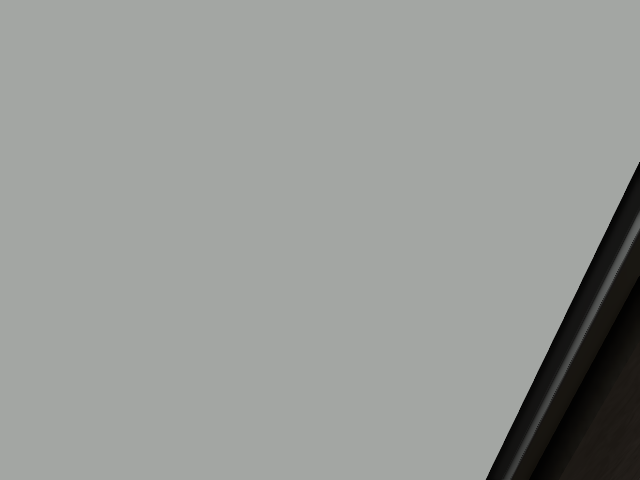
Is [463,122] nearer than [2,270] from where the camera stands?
No

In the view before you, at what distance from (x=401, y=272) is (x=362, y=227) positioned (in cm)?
4.1

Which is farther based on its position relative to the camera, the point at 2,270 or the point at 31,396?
the point at 31,396

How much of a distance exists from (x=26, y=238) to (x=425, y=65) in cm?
14.1

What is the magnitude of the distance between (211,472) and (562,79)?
9.61 inches

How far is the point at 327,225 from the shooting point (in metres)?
0.182

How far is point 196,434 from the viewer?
0.641ft

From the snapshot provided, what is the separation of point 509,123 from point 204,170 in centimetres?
14.5

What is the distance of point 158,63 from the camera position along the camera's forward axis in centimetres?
12.3

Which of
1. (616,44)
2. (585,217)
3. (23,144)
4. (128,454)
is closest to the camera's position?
(23,144)

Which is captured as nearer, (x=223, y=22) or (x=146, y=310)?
(x=223, y=22)

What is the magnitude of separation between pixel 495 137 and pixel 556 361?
233 mm

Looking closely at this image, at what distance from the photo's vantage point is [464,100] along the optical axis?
0.629ft

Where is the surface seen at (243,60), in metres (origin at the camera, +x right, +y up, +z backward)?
(-0.022, 0.052, -0.135)

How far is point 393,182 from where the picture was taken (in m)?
0.191

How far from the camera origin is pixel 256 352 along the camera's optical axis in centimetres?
19.3

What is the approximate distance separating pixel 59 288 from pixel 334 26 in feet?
0.374

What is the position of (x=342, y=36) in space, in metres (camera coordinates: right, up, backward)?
(0.007, 0.065, -0.149)

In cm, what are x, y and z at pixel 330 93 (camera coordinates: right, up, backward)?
(0.3, 4.9, -15.6)

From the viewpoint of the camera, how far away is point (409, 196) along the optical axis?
0.200 metres

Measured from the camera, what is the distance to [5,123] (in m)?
0.111

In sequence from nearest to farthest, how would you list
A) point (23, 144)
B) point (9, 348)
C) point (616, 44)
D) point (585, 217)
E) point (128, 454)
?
point (23, 144), point (9, 348), point (128, 454), point (616, 44), point (585, 217)

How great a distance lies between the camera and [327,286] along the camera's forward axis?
0.649 feet
